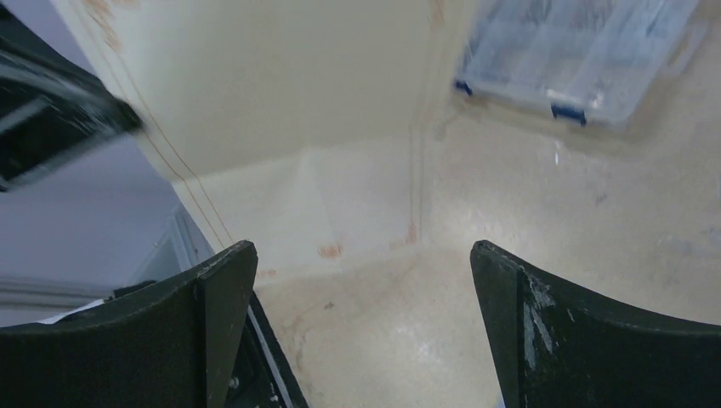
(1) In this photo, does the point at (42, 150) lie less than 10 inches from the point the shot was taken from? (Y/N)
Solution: Y.
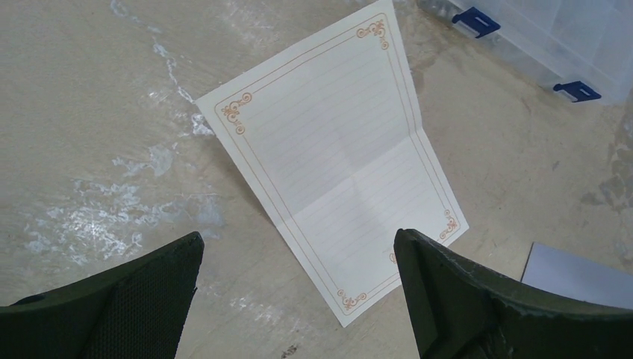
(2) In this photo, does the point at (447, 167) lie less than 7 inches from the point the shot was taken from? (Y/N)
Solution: N.
